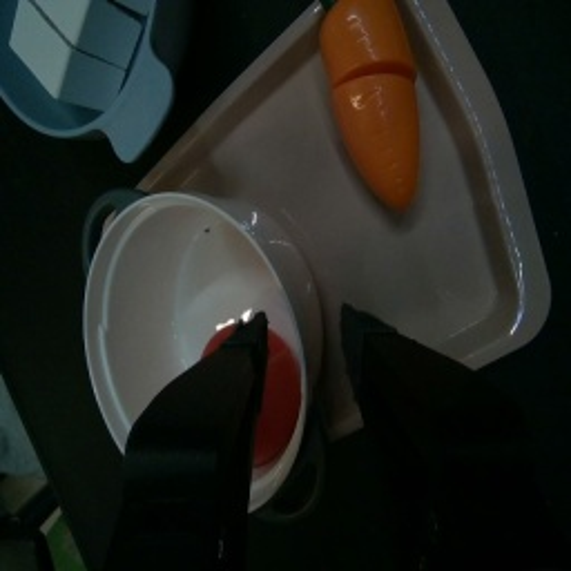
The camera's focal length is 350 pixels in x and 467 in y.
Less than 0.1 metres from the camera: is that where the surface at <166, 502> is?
Yes.
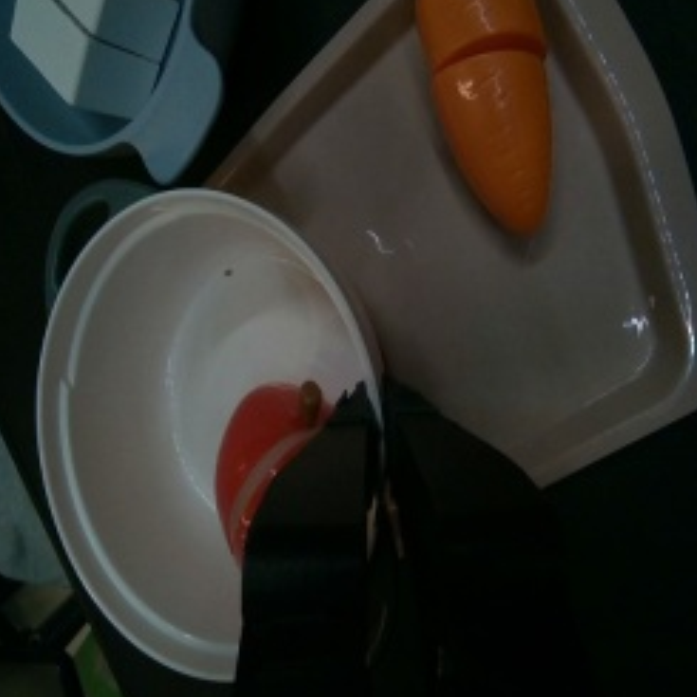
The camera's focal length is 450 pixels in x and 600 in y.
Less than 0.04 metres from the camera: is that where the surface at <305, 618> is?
No.
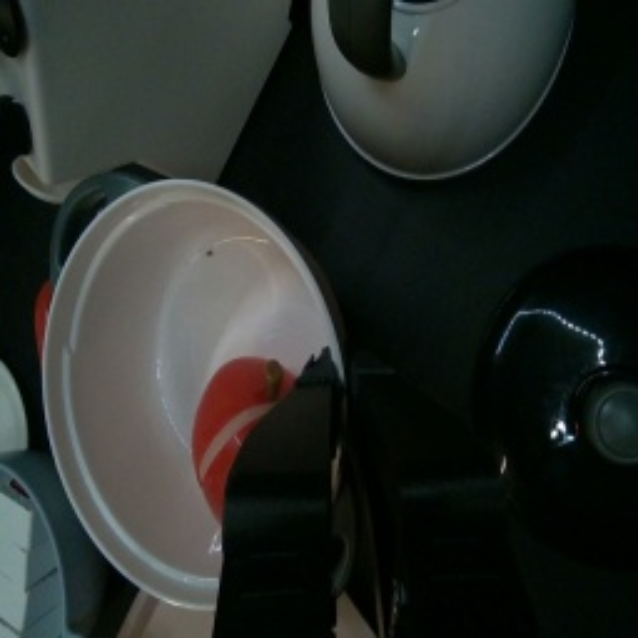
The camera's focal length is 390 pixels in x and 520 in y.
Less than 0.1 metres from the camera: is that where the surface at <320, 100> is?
No.
